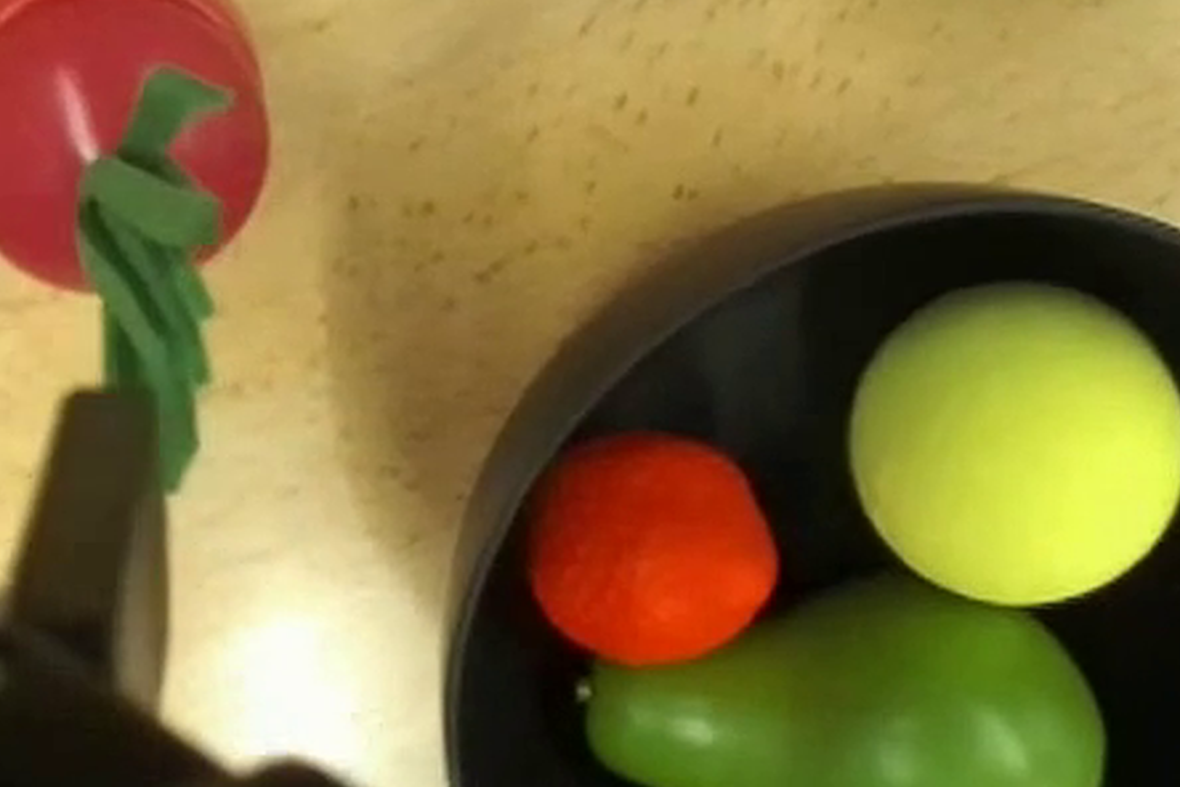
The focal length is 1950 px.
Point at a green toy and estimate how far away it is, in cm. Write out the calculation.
Pixel: (881, 729)
Edges: (588, 735), (1101, 735)
Size in the image = 1101 - 588 = 513 px
Actual size: about 9.4 cm
Distance = focal length * actual size / size in the image = 1950 * 9.4 / 513 = 35.7 cm
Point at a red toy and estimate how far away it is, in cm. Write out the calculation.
Pixel: (657, 562)
Edges: (530, 560), (768, 536)
Size in the image = sqrt((768 - 530)^2 + (560 - 536)^2) = 239 px
Actual size: about 4.2 cm
Distance = focal length * actual size / size in the image = 1950 * 4.2 / 239 = 34.3 cm
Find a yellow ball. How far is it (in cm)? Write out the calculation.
Pixel: (1021, 442)
Edges: (1019, 285), (1019, 604)
Size in the image = 604 - 285 = 319 px
Actual size: about 5.7 cm
Distance = focal length * actual size / size in the image = 1950 * 5.7 / 319 = 34.8 cm
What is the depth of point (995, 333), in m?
0.346
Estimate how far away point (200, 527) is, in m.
0.371
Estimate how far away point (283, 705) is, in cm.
39.0
